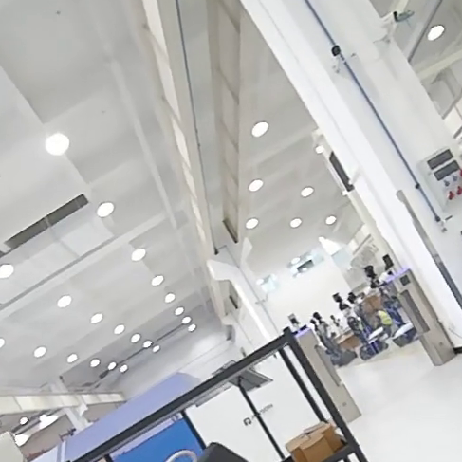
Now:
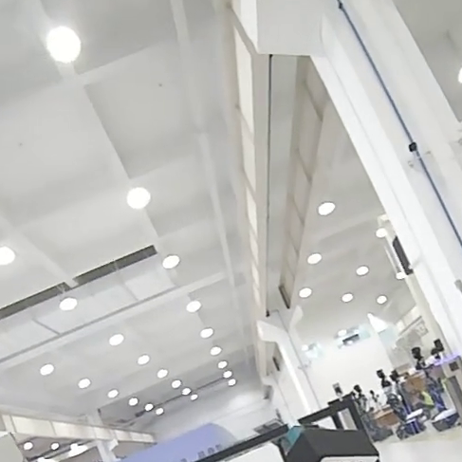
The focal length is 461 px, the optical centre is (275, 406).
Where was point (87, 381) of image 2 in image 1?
[43, 349]
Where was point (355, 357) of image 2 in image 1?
[311, 283]
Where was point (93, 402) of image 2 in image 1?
[53, 370]
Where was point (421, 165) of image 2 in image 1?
[347, 70]
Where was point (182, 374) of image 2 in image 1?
[140, 327]
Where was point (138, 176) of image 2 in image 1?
[52, 120]
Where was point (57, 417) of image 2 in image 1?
[19, 391]
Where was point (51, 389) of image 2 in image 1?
[6, 363]
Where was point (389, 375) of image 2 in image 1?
[346, 297]
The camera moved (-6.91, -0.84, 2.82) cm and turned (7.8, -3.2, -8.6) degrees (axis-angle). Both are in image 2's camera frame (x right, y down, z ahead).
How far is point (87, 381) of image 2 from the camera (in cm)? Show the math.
Same point in image 1: (43, 349)
Lens distortion: small
Corrected for the turn = (43, 349) rotated by (-7.8, 3.2, 8.6) degrees = (83, 382)
Disparity in x = 83 - 87 = -4 px, too small to triangulate
Depth ≈ 615.9 cm
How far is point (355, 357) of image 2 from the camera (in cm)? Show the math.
Same point in image 1: (311, 283)
Lens distortion: small
Corrected for the turn = (311, 283) rotated by (-7.8, 3.2, 8.6) degrees = (349, 356)
Disparity in x = 349 - 355 = -6 px, too small to triangulate
Depth ≈ 552.0 cm
